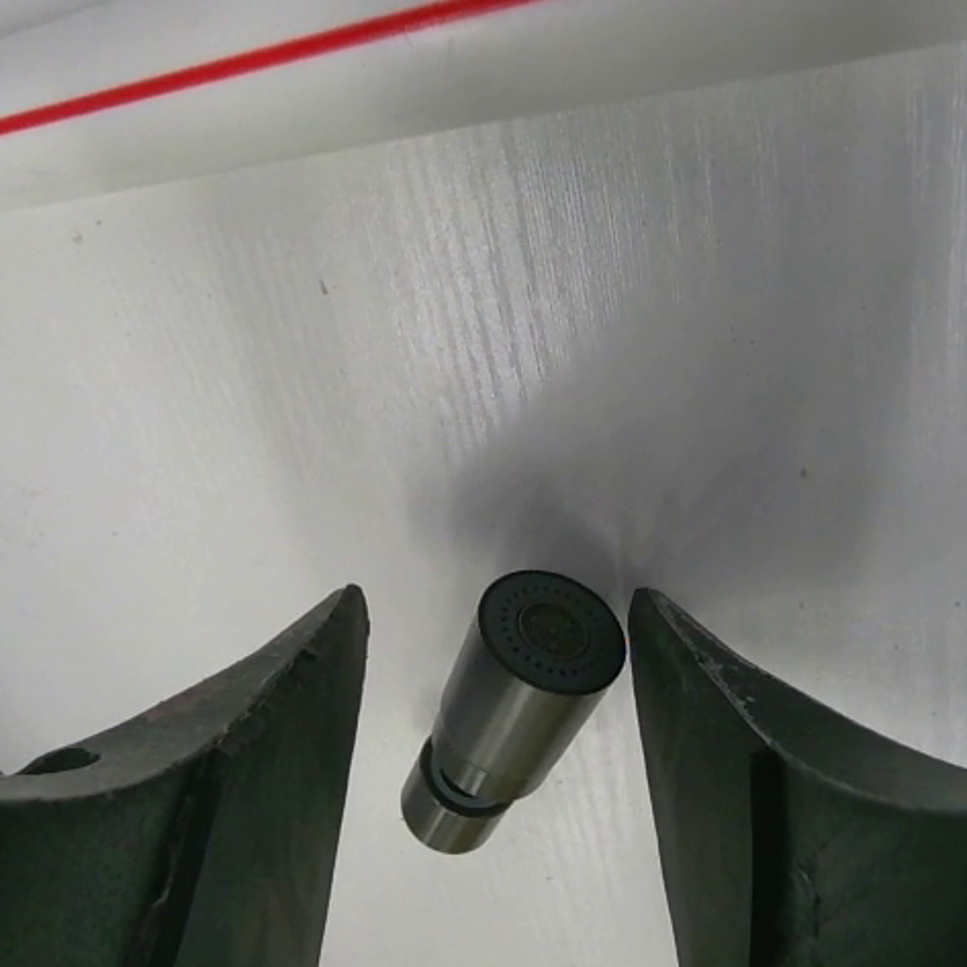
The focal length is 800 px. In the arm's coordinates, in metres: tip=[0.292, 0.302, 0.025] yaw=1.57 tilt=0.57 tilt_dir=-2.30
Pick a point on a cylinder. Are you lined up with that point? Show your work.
Cylinder: pixel (542, 655)
Going straight down, the gripper lands at: (501, 606)
Error right in the picture ≈ 0.013 m
Error up in the picture ≈ 0.002 m
Picture right, in the arm's axes = (cos(yaw), sin(yaw)) = (cos(1.57), sin(1.57)) = (0.001, 1.000)
Picture up, in the arm's axes = (-sin(yaw), cos(yaw)) = (-1.000, 0.001)
Move = error right · picture right + error up · picture up = 0.013 · (0.001, 1.000) + 0.002 · (-1.000, 0.001) = (-0.002, 0.013) m
New position = tip + move = (0.292, 0.302) + (-0.002, 0.013) = (0.290, 0.315) m
Length of the move = √((-0.002)² + 0.013²) = 0.013 m
Lined up (within 0.02 m)? 0.013 < 0.02, so yes
